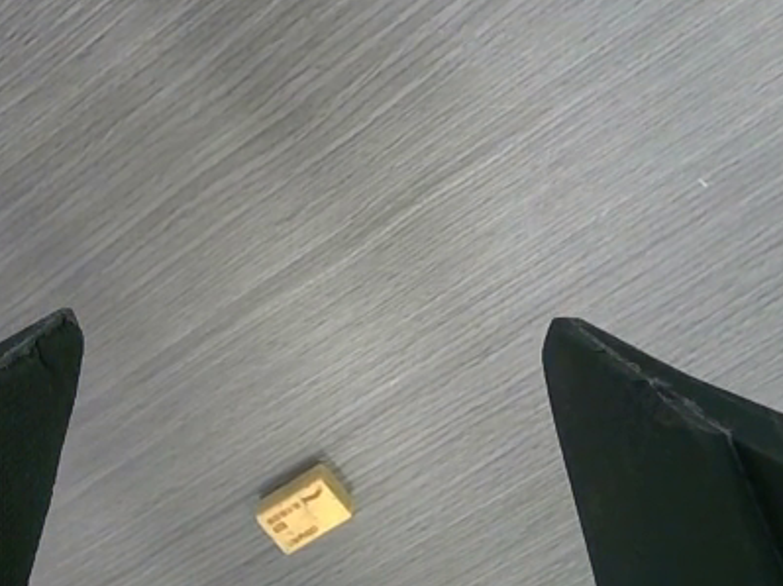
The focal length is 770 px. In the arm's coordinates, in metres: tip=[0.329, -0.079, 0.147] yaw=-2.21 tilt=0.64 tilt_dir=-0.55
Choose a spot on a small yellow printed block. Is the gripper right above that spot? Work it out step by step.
Small yellow printed block: at (311, 504)
Going straight down, the gripper lands at: (348, 191)
Offset right in the picture ≈ -0.014 m
Offset up in the picture ≈ -0.122 m
Picture right, in the arm's axes = (cos(yaw), sin(yaw)) = (cos(-2.21), sin(-2.21)) = (-0.597, -0.803)
Picture up, in the arm's axes = (-sin(yaw), cos(yaw)) = (0.803, -0.597)
Move = offset right · picture right + offset up · picture up = -0.014 · (-0.597, -0.803) + (-0.122) · (0.803, -0.597) = (-0.090, 0.084) m
New position = tip + move = (0.329, -0.079) + (-0.090, 0.084) = (0.239, 0.005) m
Distance to move = √((-0.090)² + 0.084²) = 0.123 m
Lined up (within 0.02 m)? 0.123 ≥ 0.02, so no
